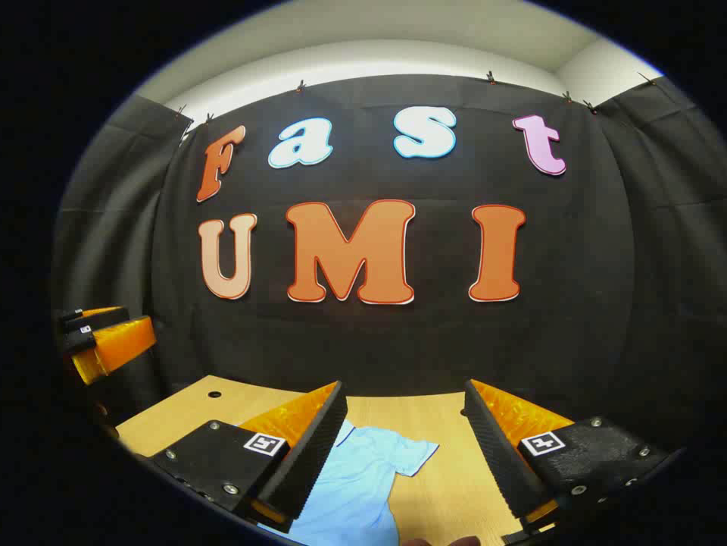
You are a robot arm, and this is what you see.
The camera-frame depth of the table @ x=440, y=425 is 48.4 centimetres.
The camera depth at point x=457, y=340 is 63.2 centimetres.
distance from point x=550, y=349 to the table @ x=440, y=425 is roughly 43.6 centimetres
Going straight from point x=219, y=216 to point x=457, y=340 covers 87.4 centimetres.
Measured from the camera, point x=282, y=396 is 67.2 centimetres away.
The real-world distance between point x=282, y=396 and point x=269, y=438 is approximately 75.4 centimetres.
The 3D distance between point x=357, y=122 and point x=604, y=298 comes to 99.1 centimetres.
